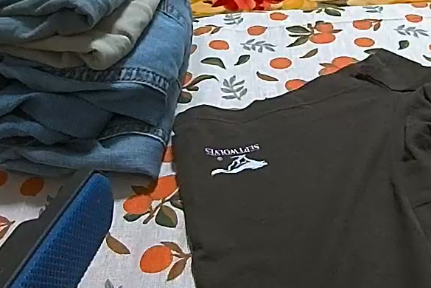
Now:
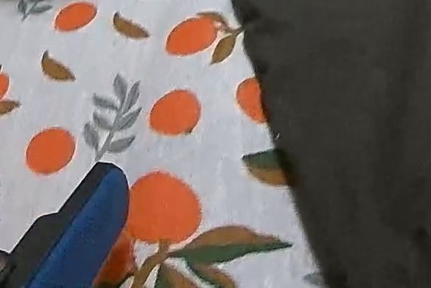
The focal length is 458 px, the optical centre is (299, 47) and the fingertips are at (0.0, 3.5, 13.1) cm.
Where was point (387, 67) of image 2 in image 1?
[288, 286]
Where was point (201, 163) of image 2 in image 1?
out of view
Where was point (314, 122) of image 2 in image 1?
out of view
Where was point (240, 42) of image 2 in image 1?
[188, 265]
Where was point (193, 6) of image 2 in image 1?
[159, 235]
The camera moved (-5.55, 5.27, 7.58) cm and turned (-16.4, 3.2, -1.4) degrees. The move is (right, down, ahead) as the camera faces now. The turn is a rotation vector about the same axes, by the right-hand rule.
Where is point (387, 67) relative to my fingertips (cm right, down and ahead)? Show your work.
In image 1: (288, 286)
Lens distortion: noticeable, but triangulation still works here
Without the rotation = (288, 286) rotated by (16.4, -3.2, 1.4) degrees = (261, 137)
Disparity in x = 261 - 387 = -126 px
Pixels from centre = 261 - 299 = -38 px
Depth = (focal length × move right - pixels from centre × move ahead) / disparity = (458 × (-5.55) - (-38) × 7.58) / (-126) = (-2541.9 - (-288.04)) / (-126) = -2253.86 / (-126) = 17.9 cm
Right of the camera = (x - centre x) × depth / focal length = (387 - 299) × 17.9 / 458 = 3.4 cm
Down from the camera = (y - centre y) × depth / focal length = (67 - 47) × 17.9 / 458 = 0.8 cm
Offset = (right, down, depth) - fingertips = (3.4, 0.8, 17.9) - (0.0, 3.5, 13.1) = (3.4, -2.7, 4.8) cm
Would the fingertips close on that exact spot? no
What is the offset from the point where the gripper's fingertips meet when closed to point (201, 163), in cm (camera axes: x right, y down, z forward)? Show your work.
In image 1: out of view, so can't triangulate
Depth ≈ 14.2 cm
Right of the camera ≈ -3.2 cm
Down from the camera ≈ 3.7 cm
Offset = (right, down, depth) - fingertips = (-3.2, 3.7, 14.2) - (0.0, 3.5, 13.1) = (-3.2, 0.2, 1.1) cm
Would the fingertips close on that exact spot? maybe
